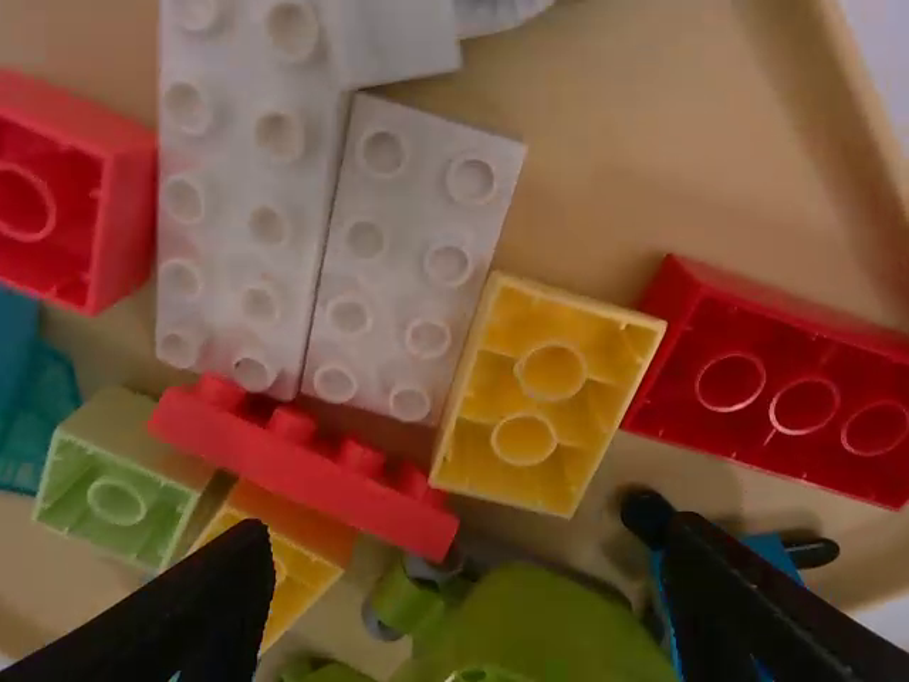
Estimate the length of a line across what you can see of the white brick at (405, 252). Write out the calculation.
Physical size ≈ 6.1 cm
Edges: (363, 408), (441, 120)
Size in pixels = √((441 − 363)² + (408 − 120)²) = 298 px
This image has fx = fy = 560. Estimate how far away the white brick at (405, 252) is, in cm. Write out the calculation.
Depth = focal length × physical size / size in pixels = 560 × 6.1 / 298 = 11.5 cm
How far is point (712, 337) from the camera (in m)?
0.10
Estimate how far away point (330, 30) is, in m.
0.09
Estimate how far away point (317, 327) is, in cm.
11.4
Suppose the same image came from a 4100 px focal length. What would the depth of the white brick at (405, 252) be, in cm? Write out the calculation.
Depth = focal length × physical size / size in pixels = 4100 × 6.1 / 298 = 83.9 cm
